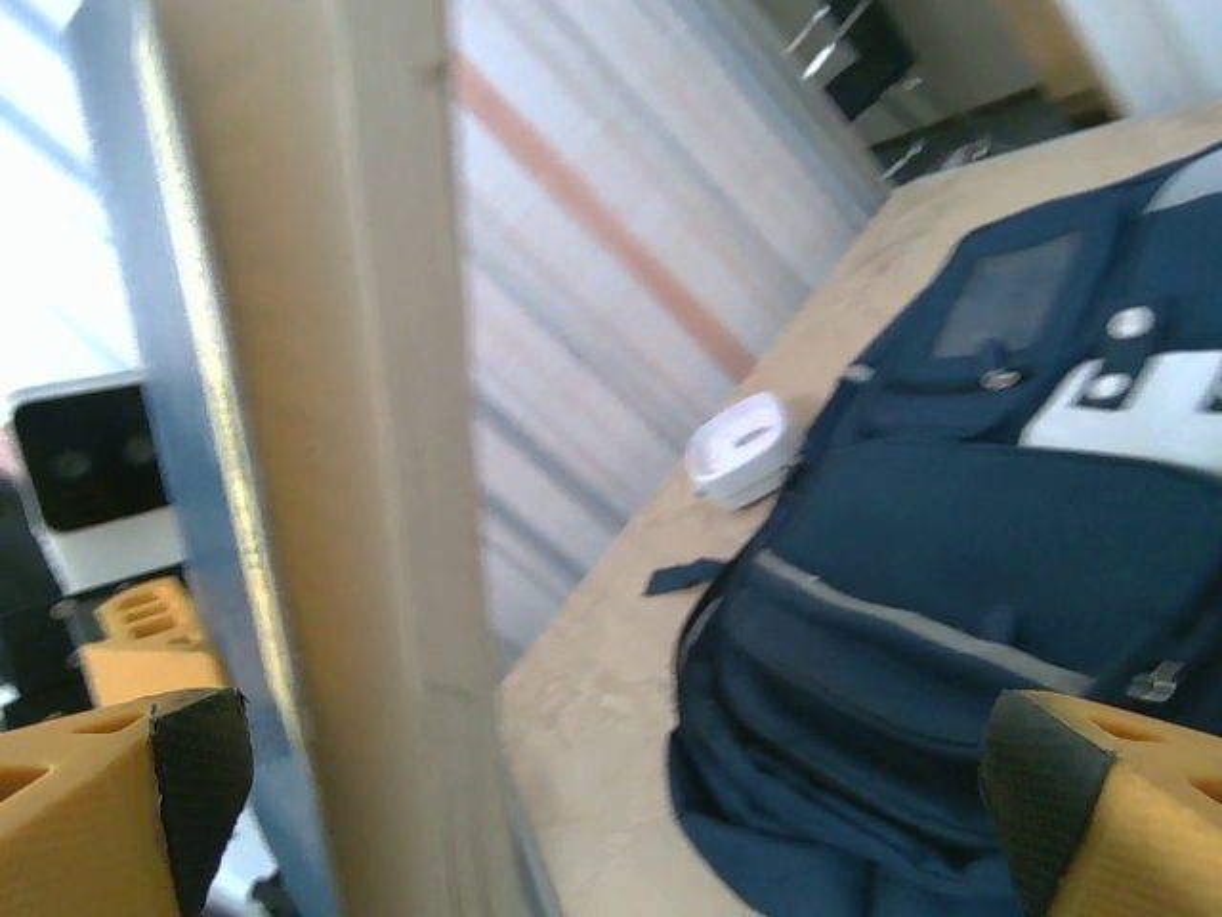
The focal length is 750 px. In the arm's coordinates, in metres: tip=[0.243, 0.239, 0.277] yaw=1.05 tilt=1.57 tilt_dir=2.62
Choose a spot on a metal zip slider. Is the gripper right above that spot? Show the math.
Metal zip slider: pixel (1156, 686)
Going straight down, the gripper lands at: (612, 725)
Error right in the picture ≈ 0.056 m
Error up in the picture ≈ 0.117 m
Picture right, in the arm's axes = (cos(yaw), sin(yaw)) = (cos(1.05), sin(1.05)) = (0.498, 0.867)
Picture up, in the arm's axes = (-sin(yaw), cos(yaw)) = (-0.867, 0.498)
Move = error right · picture right + error up · picture up = 0.056 · (0.498, 0.867) + 0.117 · (-0.867, 0.498) = (-0.074, 0.107) m
New position = tip + move = (0.243, 0.239) + (-0.074, 0.107) = (0.169, 0.346) m
Length of the move = √((-0.074)² + 0.107²) = 0.130 m
Lined up (within 0.02 m)? 0.130 ≥ 0.02, so no
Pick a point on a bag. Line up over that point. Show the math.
Bag: pixel (995, 524)
Going straight down, the gripper lands at: (612, 725)
Error right in the picture ≈ 0.051 m
Error up in the picture ≈ 0.223 m
Picture right, in the arm's axes = (cos(yaw), sin(yaw)) = (cos(1.05), sin(1.05)) = (0.498, 0.867)
Picture up, in the arm's axes = (-sin(yaw), cos(yaw)) = (-0.867, 0.498)
Move = error right · picture right + error up · picture up = 0.051 · (0.498, 0.867) + 0.223 · (-0.867, 0.498) = (-0.168, 0.155) m
New position = tip + move = (0.243, 0.239) + (-0.168, 0.155) = (0.075, 0.394) m
Length of the move = √((-0.168)² + 0.155²) = 0.229 m
Lined up already (within 0.02 m)? 0.229 ≥ 0.02, so no
